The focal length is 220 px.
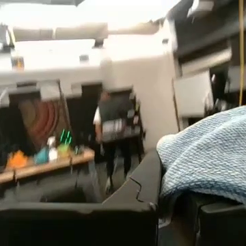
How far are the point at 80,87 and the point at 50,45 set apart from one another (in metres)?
0.758

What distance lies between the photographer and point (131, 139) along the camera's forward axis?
3426 millimetres

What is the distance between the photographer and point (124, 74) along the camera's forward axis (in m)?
3.750

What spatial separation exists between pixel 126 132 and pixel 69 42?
5.391 feet

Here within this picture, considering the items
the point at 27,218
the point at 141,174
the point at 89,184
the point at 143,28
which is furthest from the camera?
the point at 143,28

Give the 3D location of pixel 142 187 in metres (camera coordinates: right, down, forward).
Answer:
(0.006, 0.020, 0.069)

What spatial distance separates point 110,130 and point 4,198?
1525mm

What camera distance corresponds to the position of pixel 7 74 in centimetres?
328.3

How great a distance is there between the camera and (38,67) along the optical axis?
3.393 meters

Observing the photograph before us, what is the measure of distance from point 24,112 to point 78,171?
3.676 feet

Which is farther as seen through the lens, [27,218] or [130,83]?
[130,83]

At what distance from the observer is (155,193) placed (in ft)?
0.212

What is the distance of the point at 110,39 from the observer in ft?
12.035

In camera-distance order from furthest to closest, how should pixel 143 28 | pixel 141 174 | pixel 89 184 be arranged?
pixel 143 28 > pixel 89 184 > pixel 141 174

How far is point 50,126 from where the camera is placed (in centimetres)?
319.3

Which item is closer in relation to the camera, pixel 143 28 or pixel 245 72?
pixel 245 72

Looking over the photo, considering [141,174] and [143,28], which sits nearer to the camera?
[141,174]

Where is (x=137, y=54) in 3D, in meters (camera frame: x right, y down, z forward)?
(0.245, -1.172, 3.777)

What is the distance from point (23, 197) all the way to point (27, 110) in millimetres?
1205

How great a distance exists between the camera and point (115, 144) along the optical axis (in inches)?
130.70

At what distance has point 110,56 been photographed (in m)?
3.683

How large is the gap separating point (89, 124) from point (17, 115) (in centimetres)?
96.8

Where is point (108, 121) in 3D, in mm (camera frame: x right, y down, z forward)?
(-197, -24, 3258)
